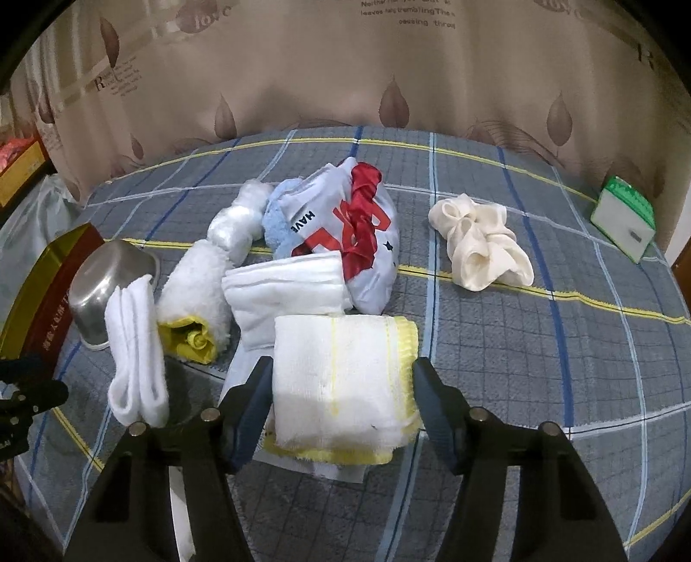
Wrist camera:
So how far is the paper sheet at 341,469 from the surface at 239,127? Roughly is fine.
Just about 19 inches.
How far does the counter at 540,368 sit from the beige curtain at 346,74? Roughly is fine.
About 16 inches apart.
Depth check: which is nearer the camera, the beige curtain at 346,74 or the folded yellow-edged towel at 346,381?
The folded yellow-edged towel.
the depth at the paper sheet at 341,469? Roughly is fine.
Approximately 4 inches.
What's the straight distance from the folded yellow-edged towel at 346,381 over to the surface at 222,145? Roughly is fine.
~18 inches
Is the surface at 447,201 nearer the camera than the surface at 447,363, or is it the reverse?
That would be the surface at 447,363.
